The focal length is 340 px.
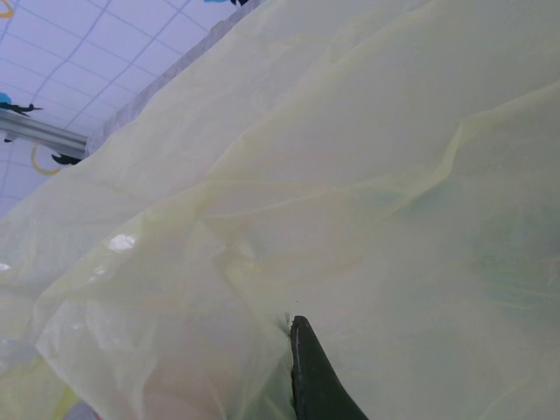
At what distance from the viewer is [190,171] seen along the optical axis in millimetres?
366

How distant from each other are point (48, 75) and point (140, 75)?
158 millimetres

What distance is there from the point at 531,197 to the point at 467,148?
1.86 inches

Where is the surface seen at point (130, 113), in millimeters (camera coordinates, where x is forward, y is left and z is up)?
(609, 273, 174)

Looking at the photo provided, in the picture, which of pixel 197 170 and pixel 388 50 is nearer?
pixel 388 50

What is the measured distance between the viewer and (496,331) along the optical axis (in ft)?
0.616

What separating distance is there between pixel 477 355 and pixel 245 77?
327 mm

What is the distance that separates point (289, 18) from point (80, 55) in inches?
14.85

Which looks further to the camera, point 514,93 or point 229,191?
point 229,191

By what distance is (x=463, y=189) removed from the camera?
21.4 centimetres

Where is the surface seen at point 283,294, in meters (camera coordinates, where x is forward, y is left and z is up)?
(0.261, 0.000, -0.064)

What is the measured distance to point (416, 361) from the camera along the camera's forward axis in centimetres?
20.8

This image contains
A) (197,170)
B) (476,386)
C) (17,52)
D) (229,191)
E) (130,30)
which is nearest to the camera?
(476,386)

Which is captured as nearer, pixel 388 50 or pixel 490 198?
pixel 490 198

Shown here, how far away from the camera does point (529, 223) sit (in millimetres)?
189

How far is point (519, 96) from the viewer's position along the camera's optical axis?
208mm

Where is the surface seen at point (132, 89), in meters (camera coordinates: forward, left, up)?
(0.618, 0.274, 0.220)

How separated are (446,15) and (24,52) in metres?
0.608

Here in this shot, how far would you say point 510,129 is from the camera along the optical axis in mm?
205

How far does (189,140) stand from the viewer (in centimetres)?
39.1

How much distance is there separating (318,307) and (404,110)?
6.22 inches

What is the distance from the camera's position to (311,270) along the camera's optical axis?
25.9 centimetres

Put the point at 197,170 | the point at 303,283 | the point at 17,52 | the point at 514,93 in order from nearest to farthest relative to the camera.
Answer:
the point at 514,93 < the point at 303,283 < the point at 197,170 < the point at 17,52
